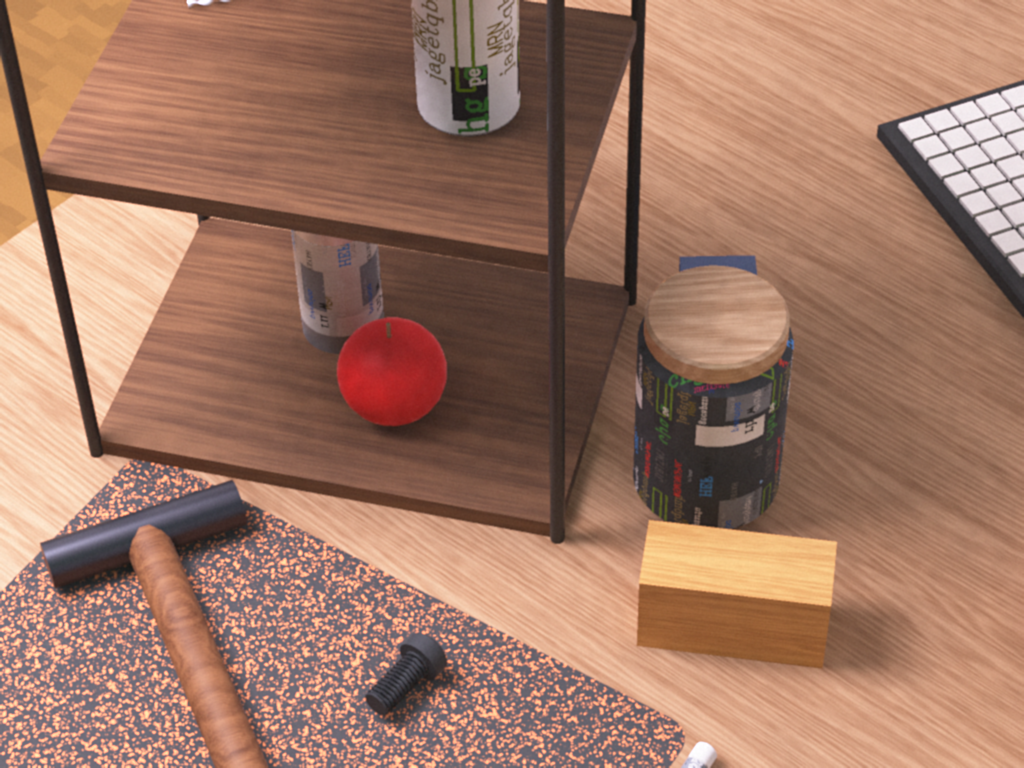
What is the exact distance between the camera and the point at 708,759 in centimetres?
120.0

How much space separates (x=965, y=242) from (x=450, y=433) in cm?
35.2

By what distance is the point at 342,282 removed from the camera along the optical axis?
1349 millimetres

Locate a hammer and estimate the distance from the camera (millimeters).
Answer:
[172,602], 1253 millimeters

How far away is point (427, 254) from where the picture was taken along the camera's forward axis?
144.8cm

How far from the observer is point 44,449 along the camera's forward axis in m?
1.362

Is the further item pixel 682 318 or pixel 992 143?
pixel 992 143

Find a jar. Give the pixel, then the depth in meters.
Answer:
(711, 397), 1.224 meters

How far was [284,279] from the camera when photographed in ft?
4.709

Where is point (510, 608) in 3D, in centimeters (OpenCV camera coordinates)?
(-0.1, 12.1, 127.9)

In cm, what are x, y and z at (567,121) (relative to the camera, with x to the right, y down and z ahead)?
(2.9, -13.5, 121.7)

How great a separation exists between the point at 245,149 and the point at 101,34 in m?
1.830

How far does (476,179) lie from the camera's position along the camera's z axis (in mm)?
1189

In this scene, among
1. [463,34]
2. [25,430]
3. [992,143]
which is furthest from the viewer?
[992,143]

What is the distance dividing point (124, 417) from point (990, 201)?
545 millimetres

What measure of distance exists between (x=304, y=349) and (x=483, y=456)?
136 mm

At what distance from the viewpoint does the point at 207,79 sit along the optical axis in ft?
4.084

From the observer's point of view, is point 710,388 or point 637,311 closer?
point 710,388

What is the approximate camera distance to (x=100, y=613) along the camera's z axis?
1.281 metres
